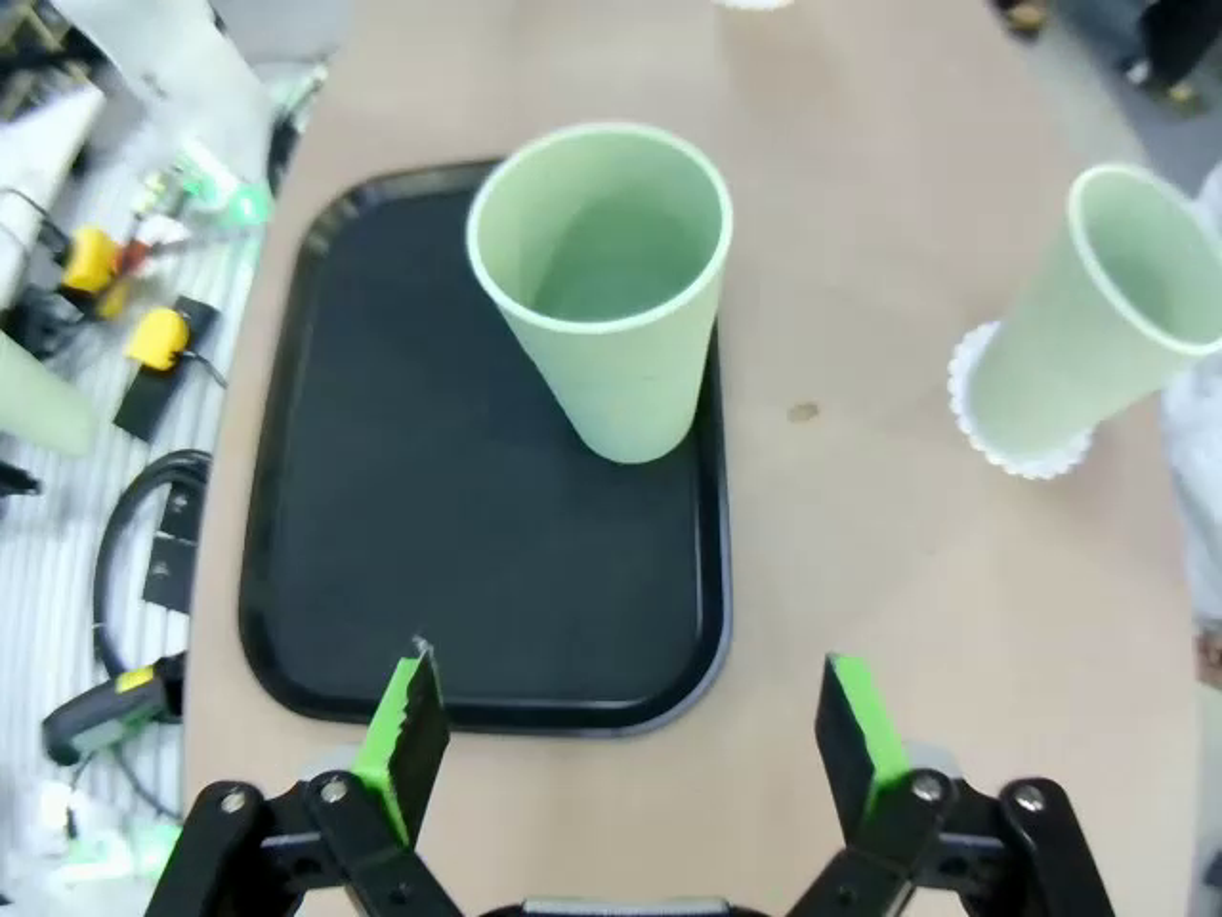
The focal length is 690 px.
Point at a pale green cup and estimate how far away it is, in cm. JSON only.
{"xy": [600, 224], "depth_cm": 26.7}
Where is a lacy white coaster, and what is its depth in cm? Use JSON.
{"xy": [1054, 463], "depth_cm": 33.3}
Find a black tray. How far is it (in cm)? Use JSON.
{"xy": [430, 501], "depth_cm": 35.9}
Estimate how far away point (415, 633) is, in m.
0.339
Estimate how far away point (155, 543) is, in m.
0.520
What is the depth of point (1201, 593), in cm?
43.9
